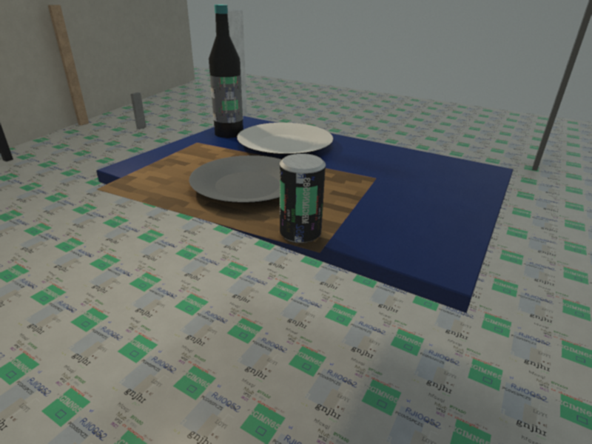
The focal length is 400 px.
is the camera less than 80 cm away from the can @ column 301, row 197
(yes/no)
Yes

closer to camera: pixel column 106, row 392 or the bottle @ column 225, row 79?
The bottle @ column 225, row 79

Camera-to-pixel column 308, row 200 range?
About 57.0 cm

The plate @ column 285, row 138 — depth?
About 102.9 cm

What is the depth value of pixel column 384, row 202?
About 73.5 cm

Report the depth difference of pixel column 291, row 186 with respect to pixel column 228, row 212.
About -12.9 cm

